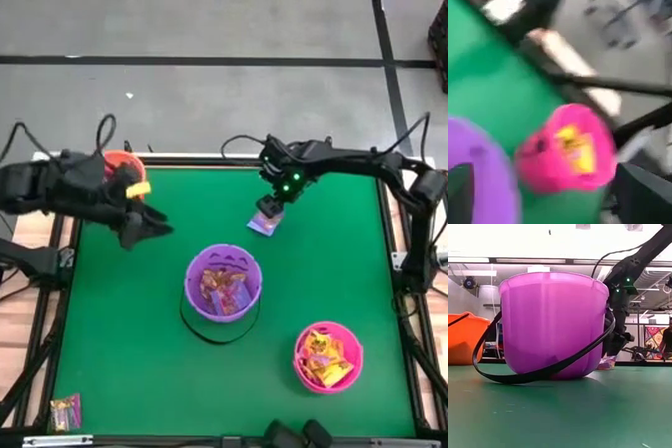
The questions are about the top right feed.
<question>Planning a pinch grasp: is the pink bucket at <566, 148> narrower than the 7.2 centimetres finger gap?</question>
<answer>no</answer>
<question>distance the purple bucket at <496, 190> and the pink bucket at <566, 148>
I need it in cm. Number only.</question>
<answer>17.6</answer>
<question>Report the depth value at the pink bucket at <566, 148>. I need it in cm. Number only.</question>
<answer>53.1</answer>
